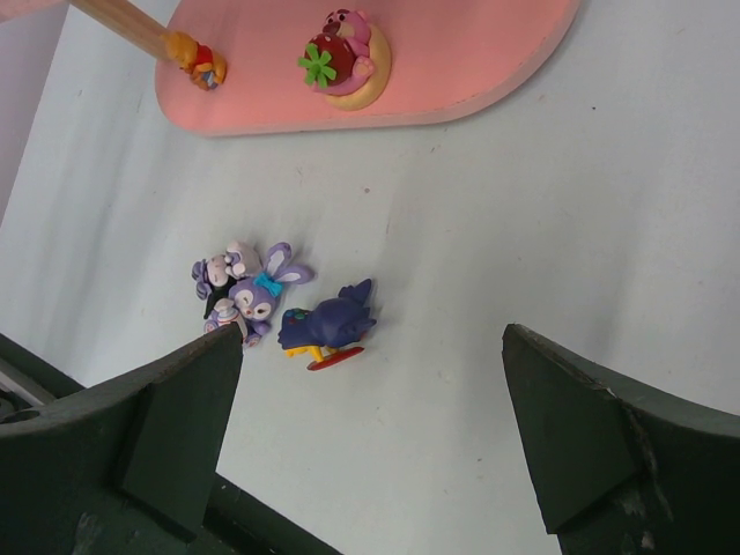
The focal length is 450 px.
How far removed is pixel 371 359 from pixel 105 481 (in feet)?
0.80

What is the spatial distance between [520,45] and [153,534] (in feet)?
0.96

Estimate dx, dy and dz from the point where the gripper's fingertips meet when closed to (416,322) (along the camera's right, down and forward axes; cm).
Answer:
(2.9, 1.0, 15.2)

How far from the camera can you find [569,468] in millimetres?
98

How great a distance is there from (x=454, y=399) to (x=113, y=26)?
42.5 cm

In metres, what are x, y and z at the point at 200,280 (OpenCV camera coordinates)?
(-0.140, 0.000, 0.362)

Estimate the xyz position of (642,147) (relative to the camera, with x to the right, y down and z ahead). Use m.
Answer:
(0.151, -0.075, 0.253)

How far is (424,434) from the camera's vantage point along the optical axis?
0.941 feet

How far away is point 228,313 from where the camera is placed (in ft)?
1.08

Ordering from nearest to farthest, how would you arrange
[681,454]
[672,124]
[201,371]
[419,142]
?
1. [681,454]
2. [201,371]
3. [672,124]
4. [419,142]

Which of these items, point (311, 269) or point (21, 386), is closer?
point (311, 269)

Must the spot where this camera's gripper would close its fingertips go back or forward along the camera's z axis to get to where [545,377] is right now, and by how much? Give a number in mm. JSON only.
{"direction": "back", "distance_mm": 37}

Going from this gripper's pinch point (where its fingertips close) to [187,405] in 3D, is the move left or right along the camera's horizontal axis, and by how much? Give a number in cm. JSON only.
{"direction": "left", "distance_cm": 4.3}

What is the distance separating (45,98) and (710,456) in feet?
2.63

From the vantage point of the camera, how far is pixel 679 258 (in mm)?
236

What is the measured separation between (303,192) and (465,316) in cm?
16.9

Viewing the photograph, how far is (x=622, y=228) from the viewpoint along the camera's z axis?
25.1 cm

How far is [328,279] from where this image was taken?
342 mm

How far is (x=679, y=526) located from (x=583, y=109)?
262 millimetres

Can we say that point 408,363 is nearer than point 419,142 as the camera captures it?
Yes

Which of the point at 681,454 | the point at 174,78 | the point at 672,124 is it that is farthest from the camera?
the point at 174,78

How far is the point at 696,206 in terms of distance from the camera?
0.773ft

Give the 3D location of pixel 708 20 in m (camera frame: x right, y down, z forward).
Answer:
(0.184, -0.144, 0.248)

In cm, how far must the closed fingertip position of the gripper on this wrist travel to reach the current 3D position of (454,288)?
15.3

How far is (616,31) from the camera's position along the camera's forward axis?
27.0 centimetres

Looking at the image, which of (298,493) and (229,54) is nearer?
(298,493)

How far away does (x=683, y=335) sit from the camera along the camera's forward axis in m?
0.23
